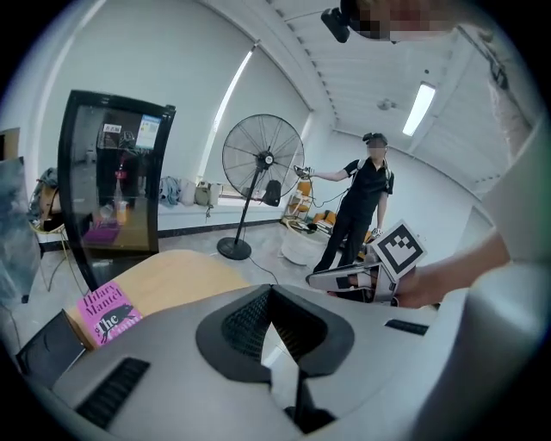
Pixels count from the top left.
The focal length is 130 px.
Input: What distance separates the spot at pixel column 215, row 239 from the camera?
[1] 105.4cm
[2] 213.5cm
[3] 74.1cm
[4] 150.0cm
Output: 4
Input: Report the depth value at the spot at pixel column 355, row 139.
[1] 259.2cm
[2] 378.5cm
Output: 1
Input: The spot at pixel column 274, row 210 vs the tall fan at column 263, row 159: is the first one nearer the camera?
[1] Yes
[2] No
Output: 2
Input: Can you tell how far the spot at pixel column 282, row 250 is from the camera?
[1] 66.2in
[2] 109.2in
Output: 1
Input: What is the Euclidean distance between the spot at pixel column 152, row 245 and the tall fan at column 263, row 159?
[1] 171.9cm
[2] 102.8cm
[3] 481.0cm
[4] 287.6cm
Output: 2
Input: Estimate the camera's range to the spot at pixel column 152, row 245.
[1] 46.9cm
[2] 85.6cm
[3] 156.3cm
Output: 1
